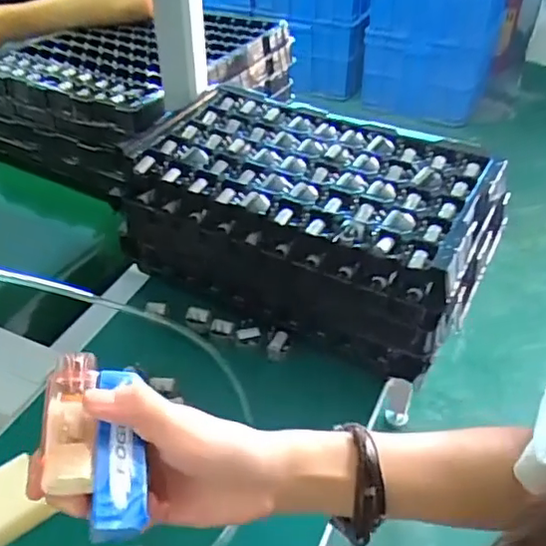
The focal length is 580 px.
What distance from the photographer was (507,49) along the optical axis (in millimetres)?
2173

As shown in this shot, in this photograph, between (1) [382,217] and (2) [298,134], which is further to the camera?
(2) [298,134]

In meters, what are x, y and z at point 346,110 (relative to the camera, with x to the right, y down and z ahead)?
(0.280, -0.623, 2.229)

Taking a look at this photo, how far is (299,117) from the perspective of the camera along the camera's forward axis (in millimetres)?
648

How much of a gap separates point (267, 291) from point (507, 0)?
73.61 inches

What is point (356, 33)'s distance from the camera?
192.5 cm

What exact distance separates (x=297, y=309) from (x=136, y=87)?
0.418 meters

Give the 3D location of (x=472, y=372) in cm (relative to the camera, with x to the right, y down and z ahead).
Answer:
(50.9, 25.3, 148.4)

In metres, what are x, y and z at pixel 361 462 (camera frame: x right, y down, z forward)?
(0.052, 0.113, 0.345)

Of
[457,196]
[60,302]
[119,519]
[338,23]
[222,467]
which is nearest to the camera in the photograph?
[119,519]

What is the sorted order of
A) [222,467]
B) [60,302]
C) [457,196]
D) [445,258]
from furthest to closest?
[60,302], [457,196], [445,258], [222,467]

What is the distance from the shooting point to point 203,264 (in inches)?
23.89

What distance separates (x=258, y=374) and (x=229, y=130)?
266 millimetres

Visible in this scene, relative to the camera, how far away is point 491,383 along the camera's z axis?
1470 mm

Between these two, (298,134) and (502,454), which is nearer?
(502,454)

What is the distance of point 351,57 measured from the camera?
203.2cm

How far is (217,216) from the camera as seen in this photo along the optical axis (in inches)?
22.06

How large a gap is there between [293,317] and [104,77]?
47.7cm

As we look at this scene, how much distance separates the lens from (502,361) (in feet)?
4.942

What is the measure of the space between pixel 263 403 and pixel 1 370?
0.264 metres

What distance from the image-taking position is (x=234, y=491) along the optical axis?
30.6cm

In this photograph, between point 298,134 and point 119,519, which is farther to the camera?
point 298,134

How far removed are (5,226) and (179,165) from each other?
40.0 centimetres
